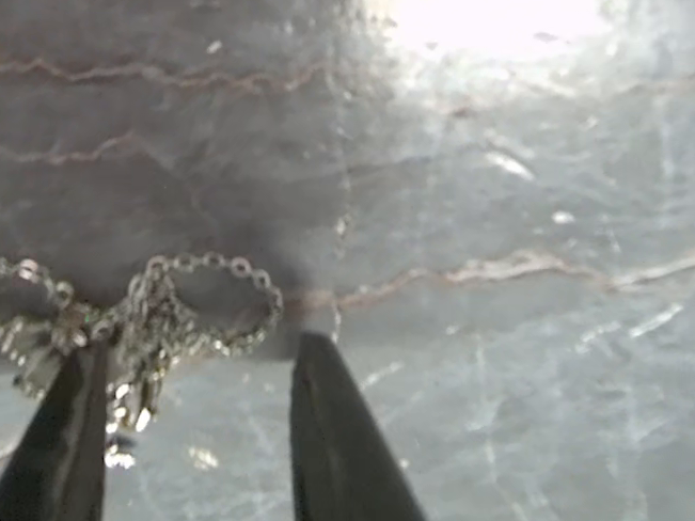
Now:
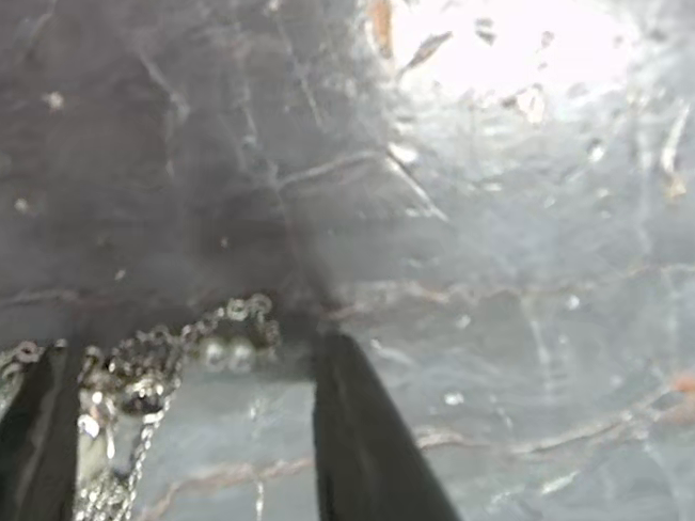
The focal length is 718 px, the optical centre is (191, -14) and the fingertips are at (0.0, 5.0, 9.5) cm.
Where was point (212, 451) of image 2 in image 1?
[289, 272]
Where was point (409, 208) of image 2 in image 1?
out of view
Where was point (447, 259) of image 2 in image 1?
[584, 44]
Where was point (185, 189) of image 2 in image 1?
out of view
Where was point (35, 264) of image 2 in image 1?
[117, 29]
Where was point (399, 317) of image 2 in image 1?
[520, 115]
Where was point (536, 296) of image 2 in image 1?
[672, 94]
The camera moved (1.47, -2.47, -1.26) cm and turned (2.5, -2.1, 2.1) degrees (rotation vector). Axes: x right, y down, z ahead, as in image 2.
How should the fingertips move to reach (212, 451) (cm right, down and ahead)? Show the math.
Same point in image 1: (289, 272)
Lens distortion: small, but non-square pixels can throw off triangulation
Estimated depth ≈ 10.4 cm
Right of the camera ≈ 0.3 cm
Down from the camera ≈ 6.3 cm
From the fingertips = (right, down, depth) - fingertips = (0.3, 6.3, 10.4) - (0.0, 5.0, 9.5) = (0.3, 1.3, 0.9) cm
Between the fingers? maybe
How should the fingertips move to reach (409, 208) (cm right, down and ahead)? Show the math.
Same point in image 1: out of view, so can't triangulate
Estimated depth ≈ 8.8 cm
Right of the camera = (x - centre x) * depth / focal length = (409 - 191) * 8.8 / 718 = 2.7 cm
Down from the camera = (y - centre y) * depth / focal length = (208 - (-14)) * 8.8 / 718 = 2.7 cm
From the fingertips = (right, down, depth) - fingertips = (2.7, 2.7, 8.8) - (0.0, 5.0, 9.5) = (2.7, -2.3, -0.7) cm
Between the fingers? no
